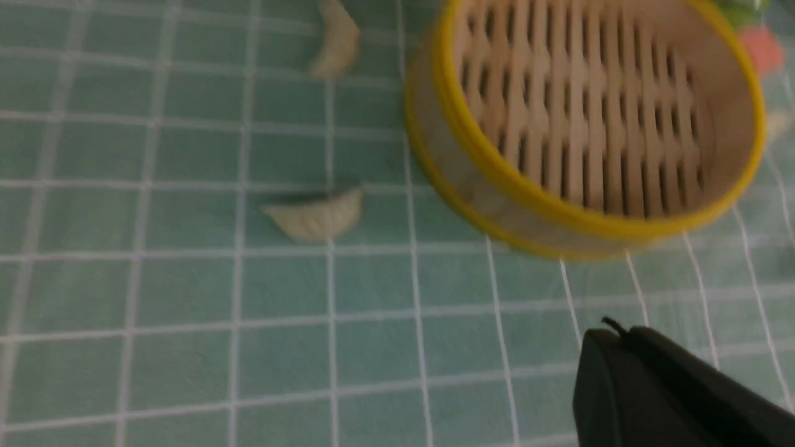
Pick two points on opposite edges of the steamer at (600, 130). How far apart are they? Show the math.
Actual size: about 23.2 cm
Edges: (406, 130), (766, 130)
Apparent size = 766 - 406 = 360 px
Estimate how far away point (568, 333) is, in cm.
35.4
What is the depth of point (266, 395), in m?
0.28
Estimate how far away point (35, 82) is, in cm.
31.3
